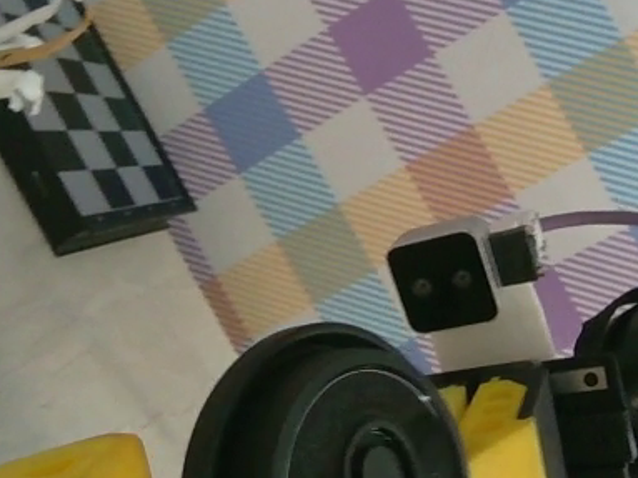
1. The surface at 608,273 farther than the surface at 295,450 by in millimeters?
527
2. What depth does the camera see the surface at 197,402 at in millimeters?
633
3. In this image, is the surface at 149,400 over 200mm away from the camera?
yes
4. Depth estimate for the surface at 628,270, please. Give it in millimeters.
668
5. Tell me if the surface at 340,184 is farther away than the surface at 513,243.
yes
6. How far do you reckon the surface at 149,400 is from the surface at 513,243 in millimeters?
409
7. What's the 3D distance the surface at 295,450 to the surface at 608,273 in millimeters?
615
